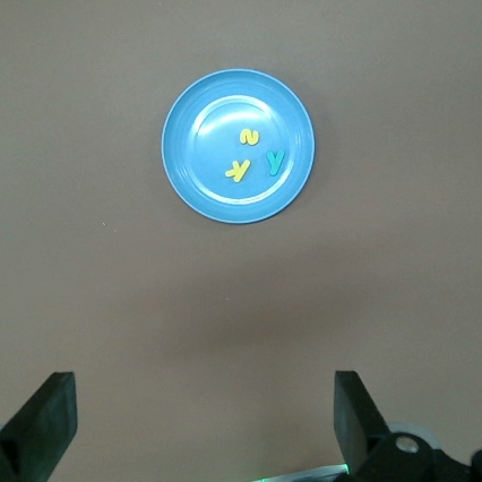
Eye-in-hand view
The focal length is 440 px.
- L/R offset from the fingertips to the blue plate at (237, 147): 0.5 in to the right
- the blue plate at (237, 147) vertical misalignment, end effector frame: 4.5 in up
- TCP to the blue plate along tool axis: 16.9 in
